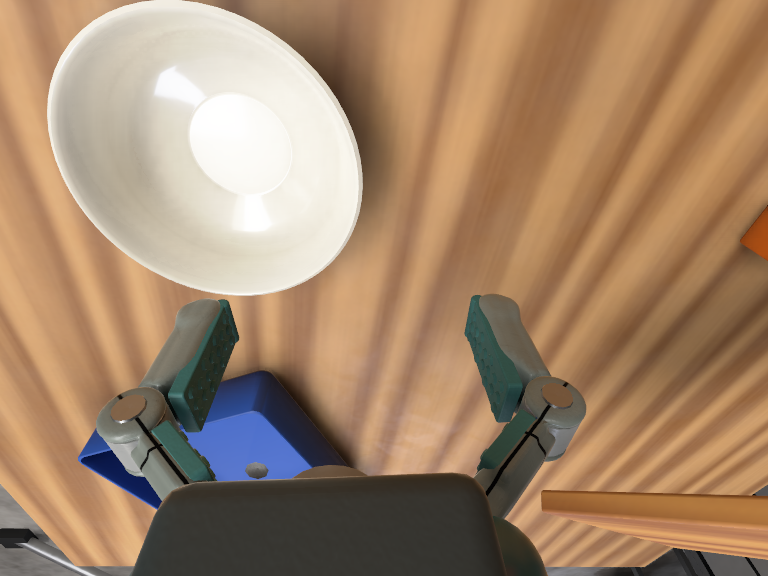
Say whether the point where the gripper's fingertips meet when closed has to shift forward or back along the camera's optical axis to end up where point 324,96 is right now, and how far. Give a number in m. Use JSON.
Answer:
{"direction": "forward", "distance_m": 0.042}

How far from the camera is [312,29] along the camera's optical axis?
0.634 ft

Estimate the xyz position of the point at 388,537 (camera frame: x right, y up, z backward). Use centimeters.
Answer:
(0.0, -2.1, -3.3)

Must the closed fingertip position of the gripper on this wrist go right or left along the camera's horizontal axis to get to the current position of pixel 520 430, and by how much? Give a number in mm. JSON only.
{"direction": "right", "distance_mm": 38}

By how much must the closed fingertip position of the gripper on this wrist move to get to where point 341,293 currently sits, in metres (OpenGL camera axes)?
(-0.022, 0.004, -0.175)

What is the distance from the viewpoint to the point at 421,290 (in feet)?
0.972

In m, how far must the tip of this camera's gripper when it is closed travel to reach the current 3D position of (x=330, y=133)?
0.122

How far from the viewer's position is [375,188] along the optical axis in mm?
245

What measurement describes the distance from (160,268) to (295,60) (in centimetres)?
12.9

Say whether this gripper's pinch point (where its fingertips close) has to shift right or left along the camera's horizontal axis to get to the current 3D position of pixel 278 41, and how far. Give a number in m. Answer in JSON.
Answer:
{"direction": "left", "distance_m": 0.031}

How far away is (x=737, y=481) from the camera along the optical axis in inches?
20.21

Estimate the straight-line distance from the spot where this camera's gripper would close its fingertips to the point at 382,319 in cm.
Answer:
19.4

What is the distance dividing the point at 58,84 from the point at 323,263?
0.130 metres

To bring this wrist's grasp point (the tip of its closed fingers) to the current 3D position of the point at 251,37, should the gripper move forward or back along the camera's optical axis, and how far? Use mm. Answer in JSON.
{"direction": "forward", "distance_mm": 38}

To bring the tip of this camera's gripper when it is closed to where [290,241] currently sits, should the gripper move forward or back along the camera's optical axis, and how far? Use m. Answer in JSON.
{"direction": "forward", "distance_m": 0.117}

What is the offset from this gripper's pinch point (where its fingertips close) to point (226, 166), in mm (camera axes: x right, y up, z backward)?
(-81, 78, -106)

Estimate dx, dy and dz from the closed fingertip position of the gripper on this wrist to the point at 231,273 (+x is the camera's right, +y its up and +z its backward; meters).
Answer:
(-0.079, 0.016, -0.107)

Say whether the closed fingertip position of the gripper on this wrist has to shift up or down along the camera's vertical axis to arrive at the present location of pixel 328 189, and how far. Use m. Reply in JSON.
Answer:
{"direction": "up", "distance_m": 0.064}

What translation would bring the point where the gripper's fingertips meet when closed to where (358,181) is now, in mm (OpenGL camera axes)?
(-2, 58, -64)

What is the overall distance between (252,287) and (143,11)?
12.9 centimetres
